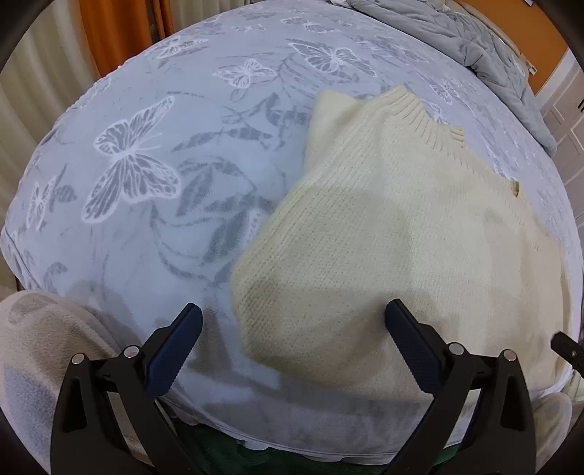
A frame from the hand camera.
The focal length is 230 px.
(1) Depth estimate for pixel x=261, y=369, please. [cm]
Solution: About 11.1 cm.
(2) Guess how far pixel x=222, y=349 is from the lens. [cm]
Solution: About 11.1 cm.
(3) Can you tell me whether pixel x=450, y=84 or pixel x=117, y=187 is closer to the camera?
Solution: Pixel x=117, y=187.
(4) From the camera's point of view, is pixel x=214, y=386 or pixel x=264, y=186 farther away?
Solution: Pixel x=264, y=186.
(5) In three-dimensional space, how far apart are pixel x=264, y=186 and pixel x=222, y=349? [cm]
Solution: About 10.6 cm.
